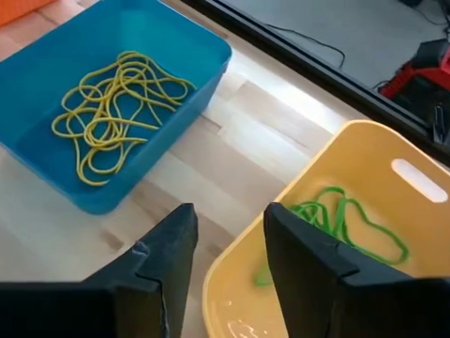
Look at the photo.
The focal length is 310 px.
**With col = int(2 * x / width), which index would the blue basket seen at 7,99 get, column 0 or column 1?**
column 0

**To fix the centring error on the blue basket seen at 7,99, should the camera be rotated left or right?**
left

